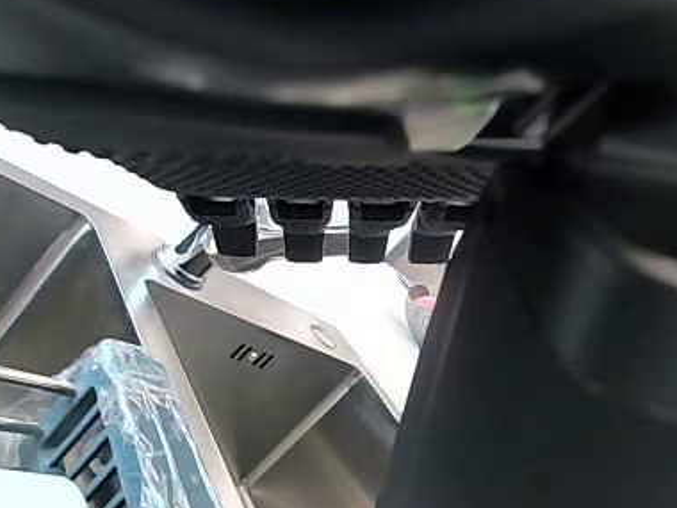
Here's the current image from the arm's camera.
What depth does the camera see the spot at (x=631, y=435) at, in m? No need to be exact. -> 0.05m, roughly.
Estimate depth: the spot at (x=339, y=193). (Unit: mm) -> It's about 86mm away.
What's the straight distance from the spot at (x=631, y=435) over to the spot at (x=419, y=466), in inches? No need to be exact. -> Around 1in, point to point.
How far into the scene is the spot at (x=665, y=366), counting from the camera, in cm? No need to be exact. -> 5cm.
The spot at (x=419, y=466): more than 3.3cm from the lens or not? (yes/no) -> yes
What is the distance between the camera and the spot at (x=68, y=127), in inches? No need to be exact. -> Approximately 2in.
